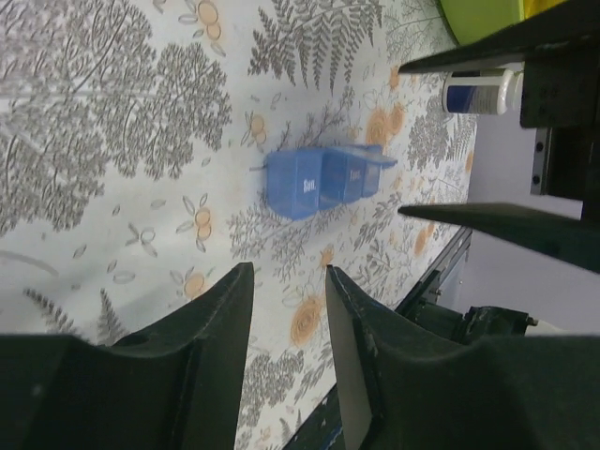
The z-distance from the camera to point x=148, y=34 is 5.8 in.
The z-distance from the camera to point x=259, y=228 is 8.9 in.
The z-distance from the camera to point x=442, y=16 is 15.1 in.
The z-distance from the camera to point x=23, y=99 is 4.7 in.
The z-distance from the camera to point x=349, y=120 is 11.1 in.
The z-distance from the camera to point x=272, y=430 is 11.5 in.
